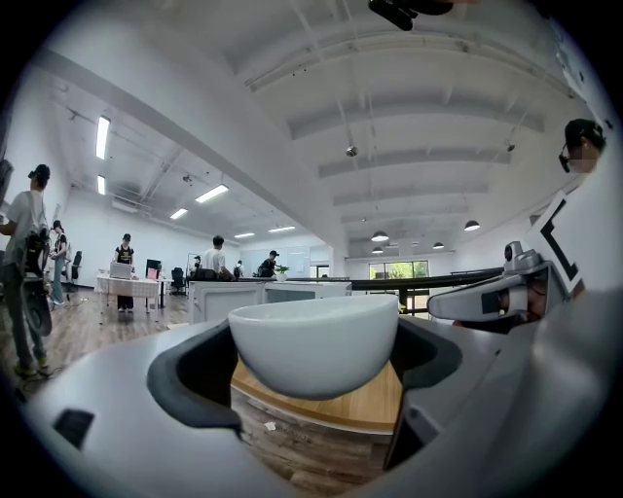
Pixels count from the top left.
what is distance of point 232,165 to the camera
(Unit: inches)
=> 52.9 in.
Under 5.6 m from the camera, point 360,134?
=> Yes.
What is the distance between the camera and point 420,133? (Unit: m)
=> 2.031 m.
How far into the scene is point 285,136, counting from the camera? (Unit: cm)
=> 222.8 cm.
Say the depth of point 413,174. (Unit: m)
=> 3.135 m.
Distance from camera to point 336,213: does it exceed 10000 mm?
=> No.
